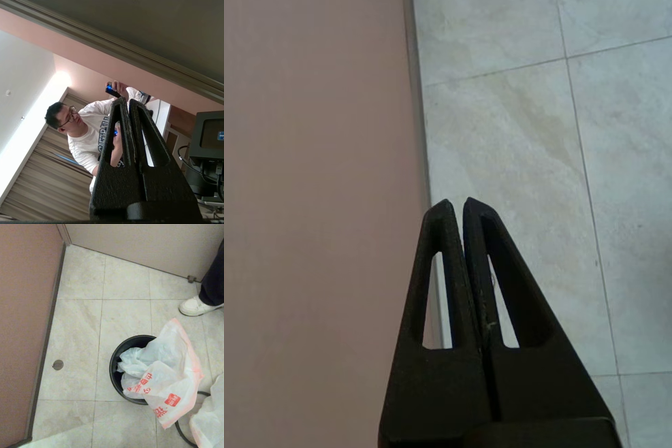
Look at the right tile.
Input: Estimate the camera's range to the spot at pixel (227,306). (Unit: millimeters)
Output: I'd estimate 295mm.
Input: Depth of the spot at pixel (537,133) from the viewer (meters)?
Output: Roughly 0.936m.
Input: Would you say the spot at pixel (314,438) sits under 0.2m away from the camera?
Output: no
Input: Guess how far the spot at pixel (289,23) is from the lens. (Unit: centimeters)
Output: Estimated at 43.1cm.
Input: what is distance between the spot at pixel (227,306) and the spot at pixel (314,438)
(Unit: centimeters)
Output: ~16.2cm
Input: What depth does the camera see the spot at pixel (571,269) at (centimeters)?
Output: Somewhere near 85.5cm.
